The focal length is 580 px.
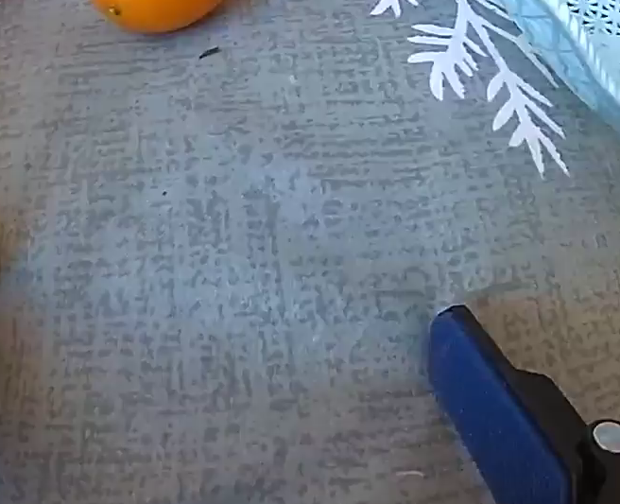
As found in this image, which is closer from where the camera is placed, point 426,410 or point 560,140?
point 426,410

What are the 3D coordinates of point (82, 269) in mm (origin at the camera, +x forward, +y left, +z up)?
(118, 48, -4)

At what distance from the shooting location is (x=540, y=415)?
0.273ft

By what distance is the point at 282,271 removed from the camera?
0.403ft

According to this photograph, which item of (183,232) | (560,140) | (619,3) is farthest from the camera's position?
(619,3)

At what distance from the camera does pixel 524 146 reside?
0.143 meters

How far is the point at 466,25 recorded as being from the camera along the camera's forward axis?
0.161 meters

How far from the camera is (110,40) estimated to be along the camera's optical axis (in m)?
0.148

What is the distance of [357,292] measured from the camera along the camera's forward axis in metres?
0.122

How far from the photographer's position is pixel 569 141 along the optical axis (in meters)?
0.145

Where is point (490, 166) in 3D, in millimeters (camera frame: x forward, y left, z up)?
(139, -46, 19)

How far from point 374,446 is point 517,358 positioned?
36 mm

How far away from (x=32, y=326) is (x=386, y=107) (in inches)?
3.91

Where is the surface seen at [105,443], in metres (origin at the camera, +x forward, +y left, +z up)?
(0.102, 0.037, -0.038)

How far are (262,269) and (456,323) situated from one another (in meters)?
0.042

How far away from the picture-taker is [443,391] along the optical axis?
10.9 cm

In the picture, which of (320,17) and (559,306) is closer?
(559,306)

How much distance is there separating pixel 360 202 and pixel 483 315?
3.8cm

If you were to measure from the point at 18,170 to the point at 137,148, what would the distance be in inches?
1.20

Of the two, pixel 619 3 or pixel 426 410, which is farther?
pixel 619 3

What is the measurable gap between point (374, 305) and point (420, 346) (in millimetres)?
13

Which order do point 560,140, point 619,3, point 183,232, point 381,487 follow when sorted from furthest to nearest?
point 619,3
point 560,140
point 183,232
point 381,487

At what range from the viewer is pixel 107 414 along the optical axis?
0.345 feet
